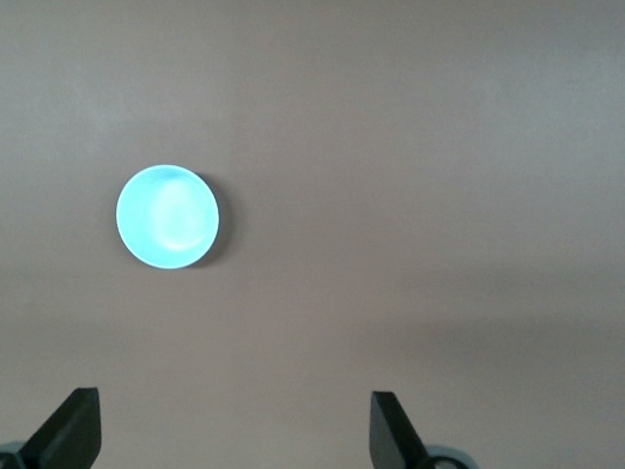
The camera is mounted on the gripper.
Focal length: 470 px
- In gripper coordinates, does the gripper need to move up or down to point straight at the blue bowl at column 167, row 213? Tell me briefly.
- Move the gripper up.
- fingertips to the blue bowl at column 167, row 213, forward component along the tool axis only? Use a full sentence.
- For the fingertips to be even with the blue bowl at column 167, row 213, the arm must advance 41.6 cm.
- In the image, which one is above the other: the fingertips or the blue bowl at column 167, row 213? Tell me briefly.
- The blue bowl at column 167, row 213 appears above the fingertips in the image.
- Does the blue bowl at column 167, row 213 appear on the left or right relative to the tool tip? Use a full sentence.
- Relative to my fingers, the blue bowl at column 167, row 213 is on my left.
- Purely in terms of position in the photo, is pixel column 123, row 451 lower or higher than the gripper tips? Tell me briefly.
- Pixel column 123, row 451 is lower in the photo.
